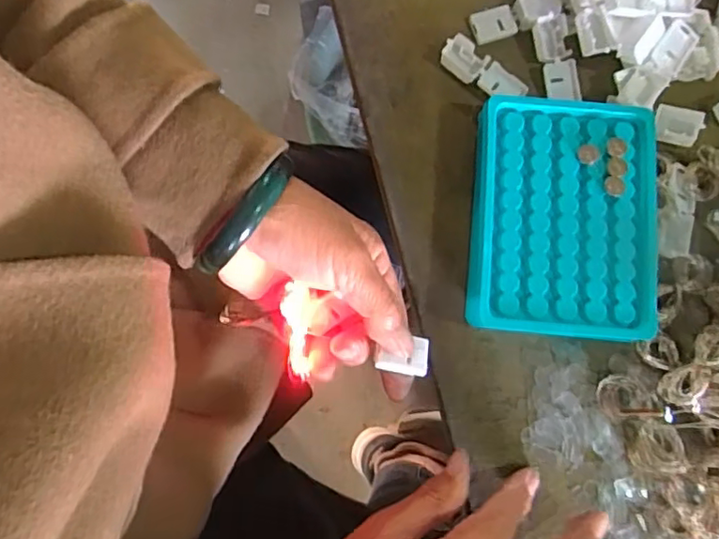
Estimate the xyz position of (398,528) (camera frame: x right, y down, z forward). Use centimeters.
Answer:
(1.9, 12.9, 29.3)

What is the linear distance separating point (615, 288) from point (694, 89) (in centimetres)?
14.7

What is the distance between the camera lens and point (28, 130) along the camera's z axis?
0.187 m

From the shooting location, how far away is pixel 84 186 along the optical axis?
216 mm

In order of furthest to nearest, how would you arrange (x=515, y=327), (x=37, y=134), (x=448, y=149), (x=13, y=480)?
(x=448, y=149)
(x=515, y=327)
(x=37, y=134)
(x=13, y=480)

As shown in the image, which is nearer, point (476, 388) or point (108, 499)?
point (108, 499)

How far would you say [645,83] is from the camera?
347 mm

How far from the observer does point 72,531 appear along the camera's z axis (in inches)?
8.45

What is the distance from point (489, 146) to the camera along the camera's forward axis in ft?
1.084

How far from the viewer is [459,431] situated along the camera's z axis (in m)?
0.323

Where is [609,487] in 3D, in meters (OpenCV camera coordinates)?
(0.135, 0.118, 0.317)

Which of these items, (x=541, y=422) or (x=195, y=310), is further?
(x=195, y=310)

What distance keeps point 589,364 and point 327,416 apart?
73.3 cm

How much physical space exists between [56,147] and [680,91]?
1.133ft

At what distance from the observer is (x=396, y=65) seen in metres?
0.356

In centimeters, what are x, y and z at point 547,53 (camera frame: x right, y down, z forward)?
(11.4, -13.1, 35.6)

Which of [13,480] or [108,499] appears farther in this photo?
[108,499]

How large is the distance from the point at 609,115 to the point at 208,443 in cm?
29.9

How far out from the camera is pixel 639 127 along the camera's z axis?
1.072 ft

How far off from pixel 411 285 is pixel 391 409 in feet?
2.239

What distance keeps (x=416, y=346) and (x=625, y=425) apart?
4.97 inches

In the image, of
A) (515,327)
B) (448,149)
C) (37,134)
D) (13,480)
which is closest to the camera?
(13,480)

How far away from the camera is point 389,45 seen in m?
0.359
